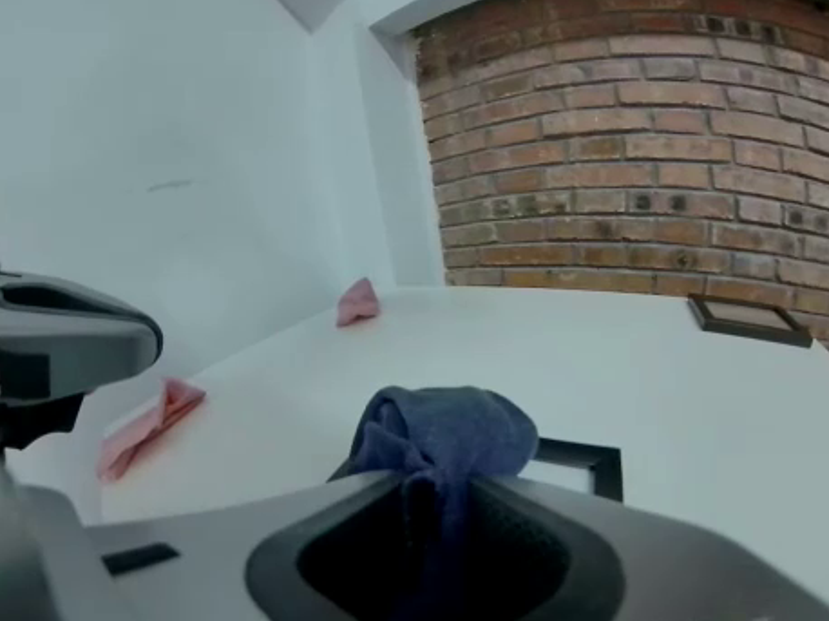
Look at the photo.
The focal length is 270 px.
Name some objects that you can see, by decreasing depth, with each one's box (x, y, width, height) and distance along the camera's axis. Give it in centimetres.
- pink cloth: [337, 277, 43, 51], 45.4 cm
- black picture frame: [532, 436, 91, 67], 12.0 cm

